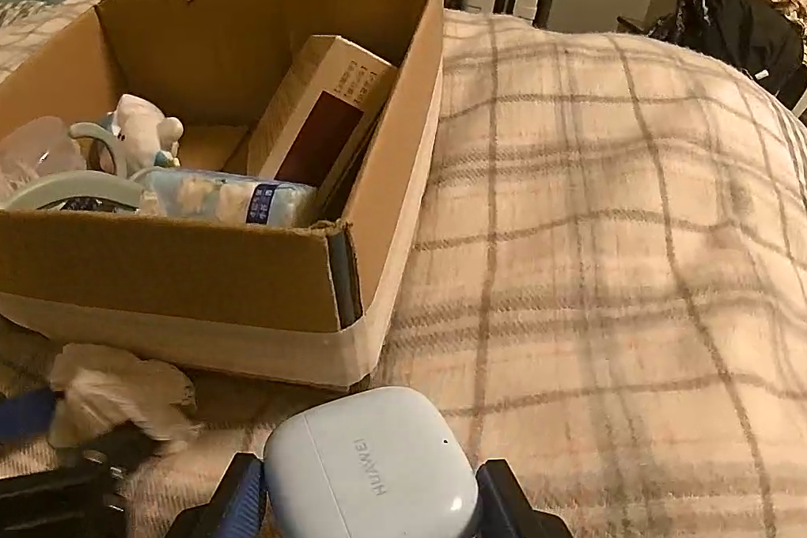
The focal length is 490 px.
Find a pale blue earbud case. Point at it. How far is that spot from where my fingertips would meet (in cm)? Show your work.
Where the fingertips would meet: pixel (375, 474), depth ~ 12.9 cm
Pale blue earbud case: pixel (373, 490), depth ~ 10.5 cm
Ahead = object depth - fingertip depth = 10.5 - 12.9 = -2.4 cm
Right of the fingertips ~ -0.1 cm
Down from the fingertips ~ -0.3 cm
Total distance = sqrt(ahead**2 + right**2 + down**2) = sqrt((-2.4)**2 + (-0.1)**2 + (-0.3)**2) = 2.4 cm
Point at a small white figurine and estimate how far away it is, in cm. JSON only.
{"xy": [147, 125], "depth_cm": 23.9}
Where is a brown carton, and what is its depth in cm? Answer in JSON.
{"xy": [325, 109], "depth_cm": 16.3}
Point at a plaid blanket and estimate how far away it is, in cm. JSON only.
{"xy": [649, 251], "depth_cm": 19.6}
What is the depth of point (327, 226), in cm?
11.0
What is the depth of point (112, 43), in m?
0.239
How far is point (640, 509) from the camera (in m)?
0.113
